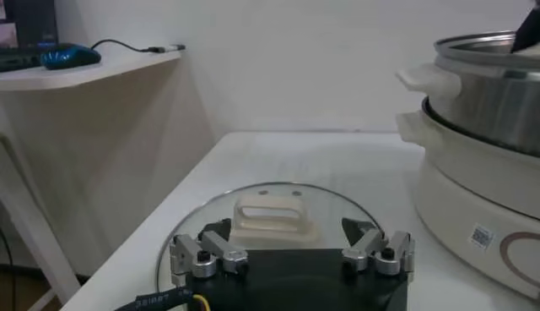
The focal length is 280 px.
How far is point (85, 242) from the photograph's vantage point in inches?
42.12

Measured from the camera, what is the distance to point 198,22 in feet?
2.088

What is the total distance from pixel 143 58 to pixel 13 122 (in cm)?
67.8

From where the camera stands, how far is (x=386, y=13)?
54.9 cm

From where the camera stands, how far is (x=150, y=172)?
2.781ft

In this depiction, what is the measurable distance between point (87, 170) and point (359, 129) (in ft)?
2.803

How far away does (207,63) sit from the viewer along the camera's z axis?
2.206 feet

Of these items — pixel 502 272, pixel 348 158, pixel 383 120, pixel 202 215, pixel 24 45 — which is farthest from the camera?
pixel 24 45

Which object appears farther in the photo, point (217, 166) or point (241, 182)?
point (217, 166)

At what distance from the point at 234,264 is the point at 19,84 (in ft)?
1.420

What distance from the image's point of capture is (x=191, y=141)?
2.532 feet

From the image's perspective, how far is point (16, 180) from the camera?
809 mm

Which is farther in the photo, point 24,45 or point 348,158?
point 24,45

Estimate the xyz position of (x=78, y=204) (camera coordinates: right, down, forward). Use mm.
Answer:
(-697, 164, 982)

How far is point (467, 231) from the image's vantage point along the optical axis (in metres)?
0.281

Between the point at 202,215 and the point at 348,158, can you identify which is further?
the point at 348,158

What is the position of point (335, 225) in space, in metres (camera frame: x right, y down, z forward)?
(0.084, 0.090, 0.371)

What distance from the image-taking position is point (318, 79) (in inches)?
24.93

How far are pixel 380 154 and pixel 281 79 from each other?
0.283 m

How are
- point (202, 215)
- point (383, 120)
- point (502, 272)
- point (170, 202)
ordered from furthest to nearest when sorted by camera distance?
1. point (383, 120)
2. point (170, 202)
3. point (202, 215)
4. point (502, 272)

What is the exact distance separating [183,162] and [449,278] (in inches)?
27.21

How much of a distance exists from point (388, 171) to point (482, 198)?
0.226m

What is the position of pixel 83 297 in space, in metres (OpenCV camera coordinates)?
(-0.214, 0.157, 0.310)
